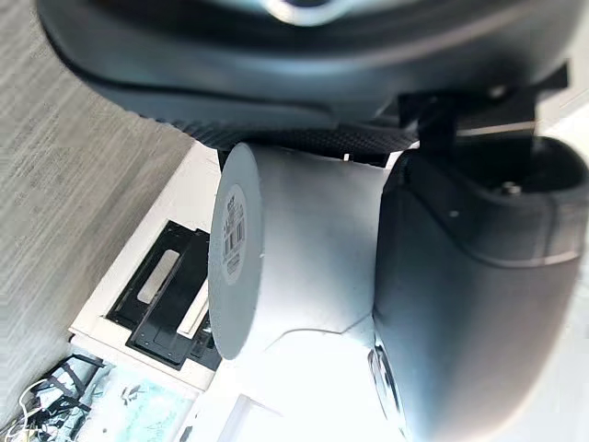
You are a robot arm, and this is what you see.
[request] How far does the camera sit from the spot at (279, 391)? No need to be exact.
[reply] 0.07 m.
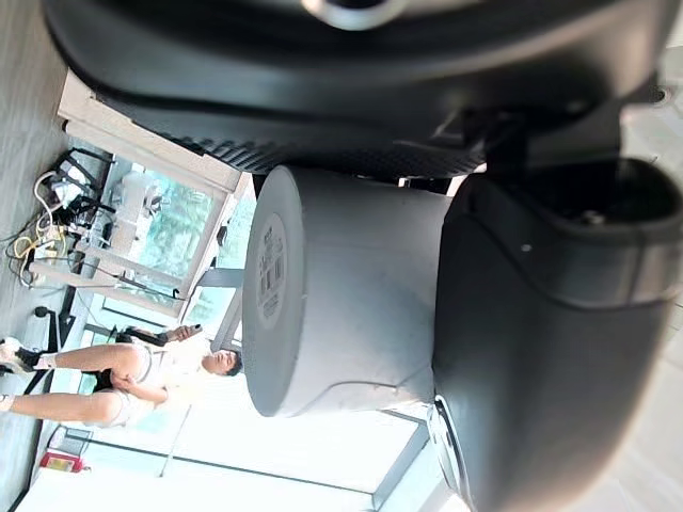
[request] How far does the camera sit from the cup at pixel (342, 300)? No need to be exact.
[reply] 0.06 m.
